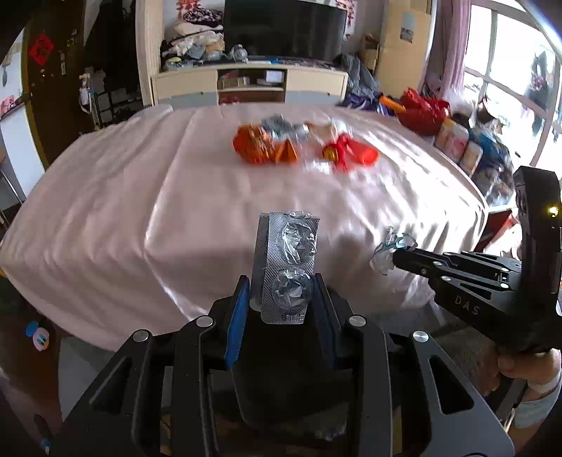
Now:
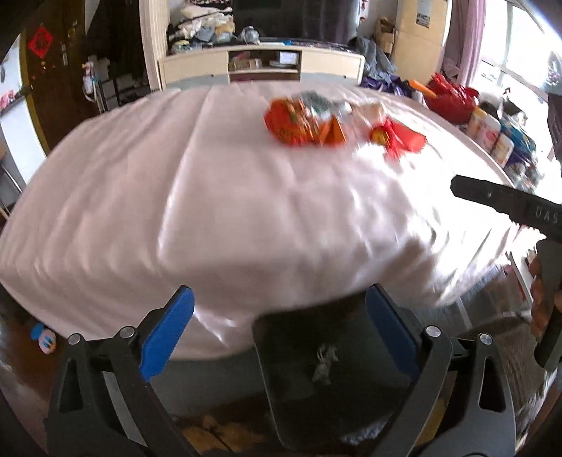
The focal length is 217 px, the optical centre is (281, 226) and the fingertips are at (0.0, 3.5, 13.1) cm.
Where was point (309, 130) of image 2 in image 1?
[265, 152]
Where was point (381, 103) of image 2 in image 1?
[337, 124]
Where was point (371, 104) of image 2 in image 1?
[324, 126]
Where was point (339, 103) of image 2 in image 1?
[298, 125]
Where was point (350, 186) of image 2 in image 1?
[294, 195]
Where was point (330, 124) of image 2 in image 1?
[285, 146]
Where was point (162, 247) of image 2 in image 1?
[148, 239]
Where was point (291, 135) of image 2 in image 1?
[252, 156]
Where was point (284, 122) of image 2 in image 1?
[246, 145]
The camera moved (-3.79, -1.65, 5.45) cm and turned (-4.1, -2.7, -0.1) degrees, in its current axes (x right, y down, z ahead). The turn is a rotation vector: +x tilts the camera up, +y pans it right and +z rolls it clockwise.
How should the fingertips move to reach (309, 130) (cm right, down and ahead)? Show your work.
In image 1: (265, 152)
Lens distortion: too large to triangulate
Depth by eye ≈ 22.0 cm
Right of the camera ≈ 3.1 cm
Down from the camera ≈ -10.5 cm
From the fingertips = (right, down, depth) - fingertips = (3.1, -10.5, 22.0) - (0.0, 3.5, 13.1) = (3.1, -14.0, 8.9) cm
Would the fingertips close on that exact spot? no
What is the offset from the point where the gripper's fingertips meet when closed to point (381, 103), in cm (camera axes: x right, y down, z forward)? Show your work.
In image 1: (337, 124)
Lens distortion: too large to triangulate
Depth by eye ≈ 22.9 cm
Right of the camera ≈ 13.1 cm
Down from the camera ≈ -16.1 cm
From the fingertips = (right, down, depth) - fingertips = (13.1, -16.1, 22.9) - (0.0, 3.5, 13.1) = (13.1, -19.6, 9.8) cm
Would the fingertips close on that exact spot? no
